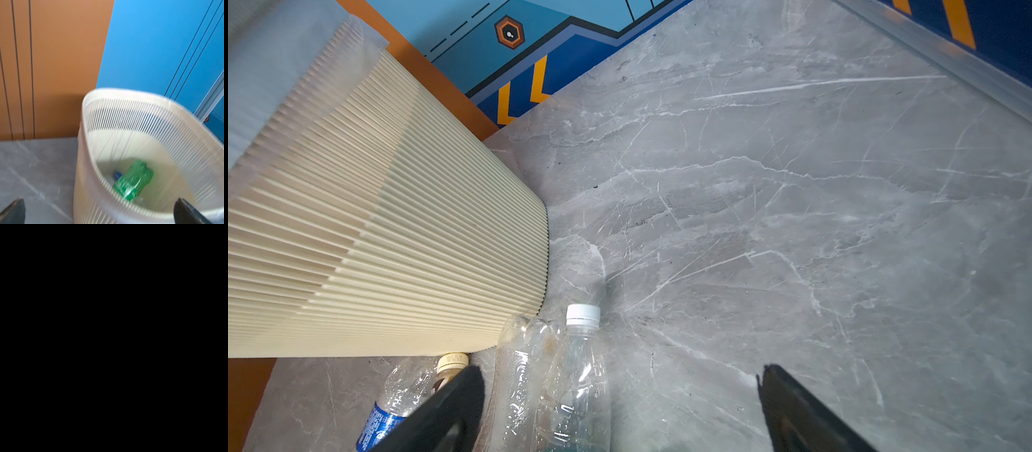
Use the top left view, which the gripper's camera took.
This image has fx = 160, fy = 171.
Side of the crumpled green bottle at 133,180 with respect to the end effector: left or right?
Pretty sure it's right.
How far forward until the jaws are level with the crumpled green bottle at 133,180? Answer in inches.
The crumpled green bottle at 133,180: 9.0 inches.
